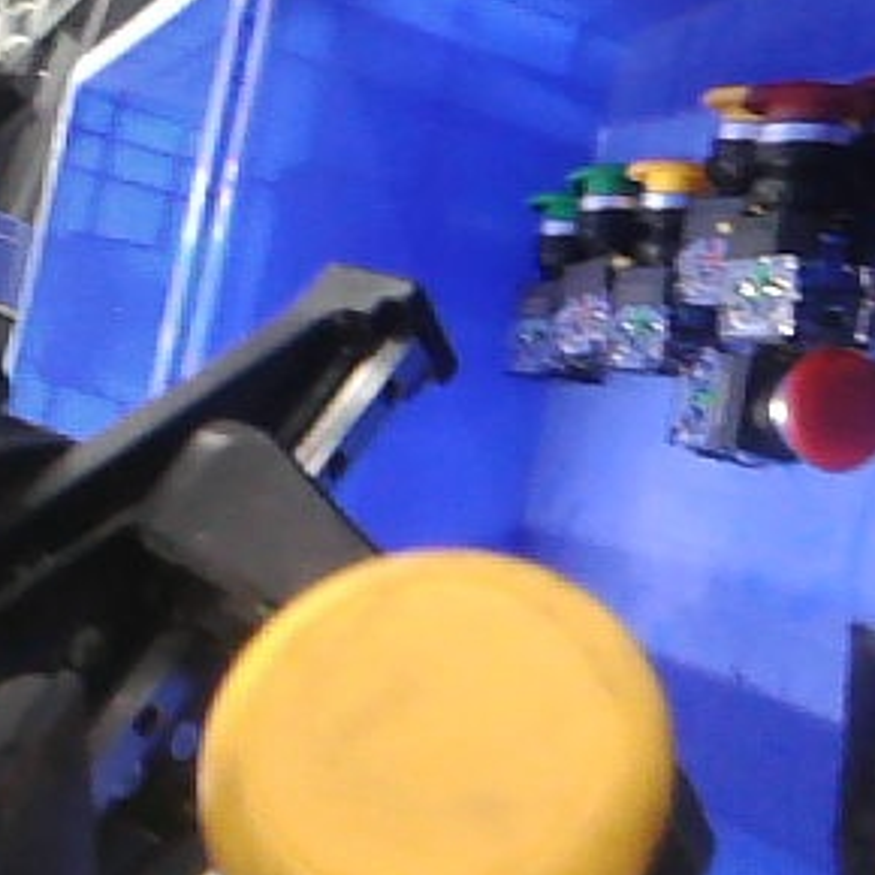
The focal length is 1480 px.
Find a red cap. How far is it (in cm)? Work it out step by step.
Location: (837, 390)
Endpoints: (837, 348), (837, 469)
Size in the image = 469 - 348 = 121 px
Actual size ≈ 3.7 cm
Depth = focal length × actual size / size in the image = 1480 × 3.7 / 121 = 45.3 cm
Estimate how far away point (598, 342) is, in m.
0.569
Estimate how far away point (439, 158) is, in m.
0.623
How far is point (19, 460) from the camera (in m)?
0.204
